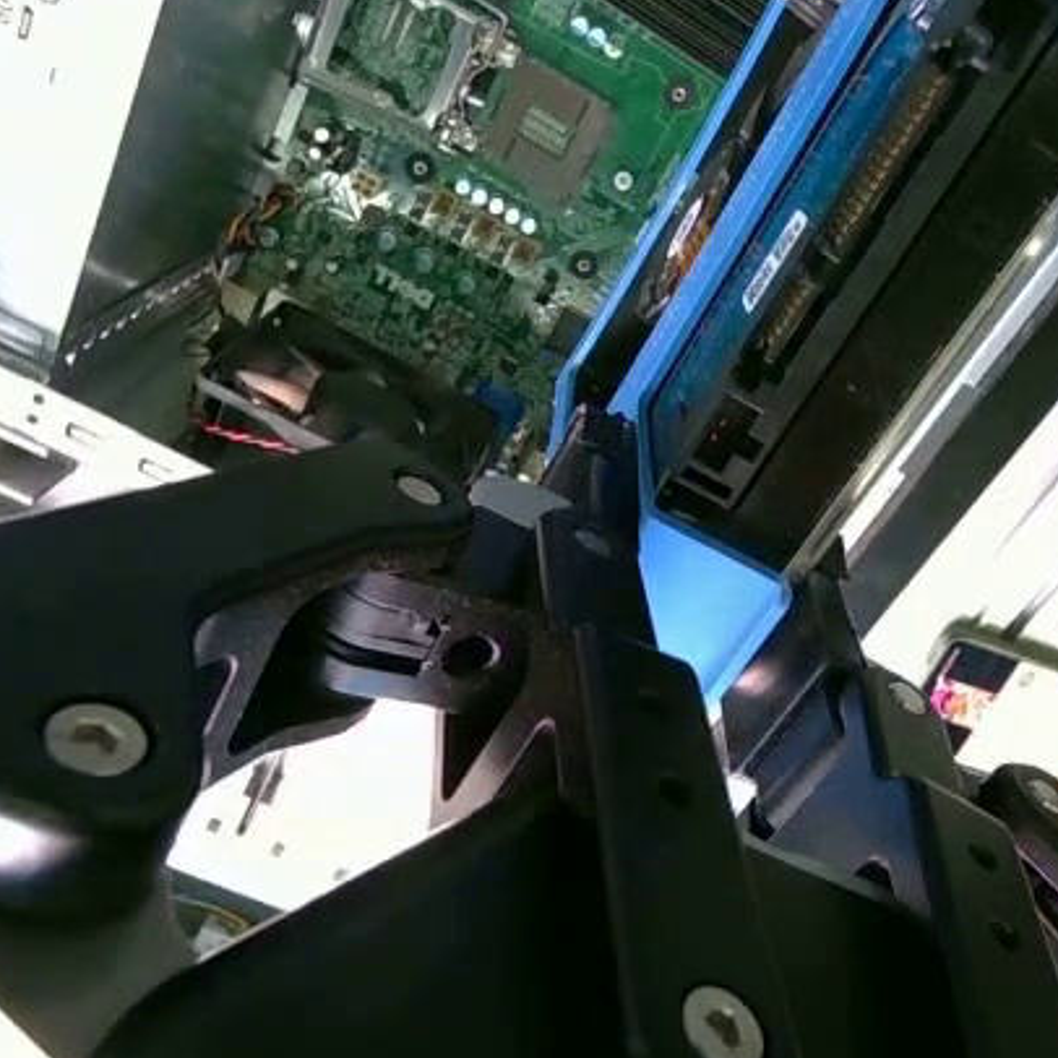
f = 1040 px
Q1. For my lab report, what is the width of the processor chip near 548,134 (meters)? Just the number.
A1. 0.041

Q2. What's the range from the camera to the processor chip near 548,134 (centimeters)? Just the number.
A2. 40.5

